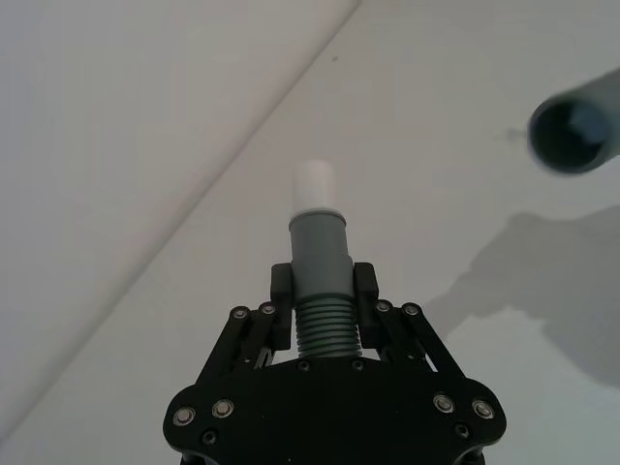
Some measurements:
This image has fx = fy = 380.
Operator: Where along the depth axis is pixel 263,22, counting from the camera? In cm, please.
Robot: about 47 centimeters
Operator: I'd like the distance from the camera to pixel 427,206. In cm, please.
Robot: about 33 centimeters
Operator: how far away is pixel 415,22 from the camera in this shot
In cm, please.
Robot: about 52 centimeters
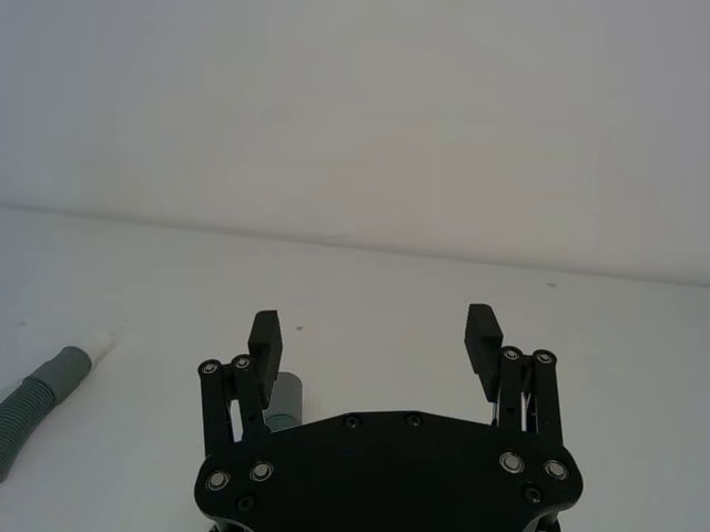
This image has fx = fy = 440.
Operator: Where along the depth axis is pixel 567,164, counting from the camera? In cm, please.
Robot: about 47 centimeters
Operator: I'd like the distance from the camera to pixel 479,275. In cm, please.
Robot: about 51 centimeters
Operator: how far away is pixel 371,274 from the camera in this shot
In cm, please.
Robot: about 50 centimeters
